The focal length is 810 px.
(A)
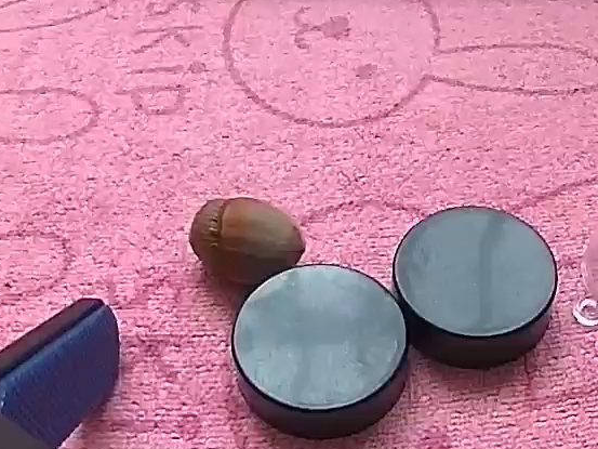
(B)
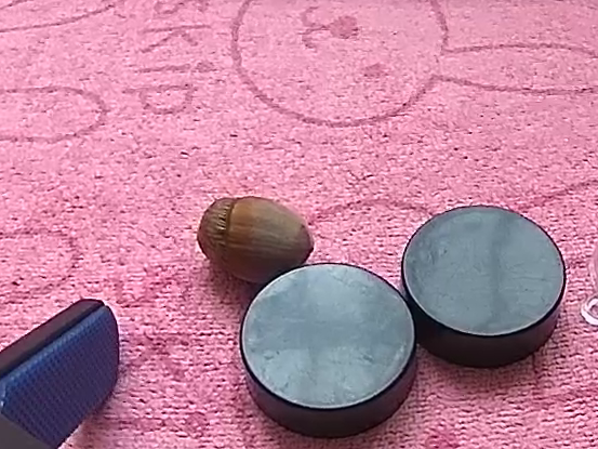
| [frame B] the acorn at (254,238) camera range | 160 millimeters |
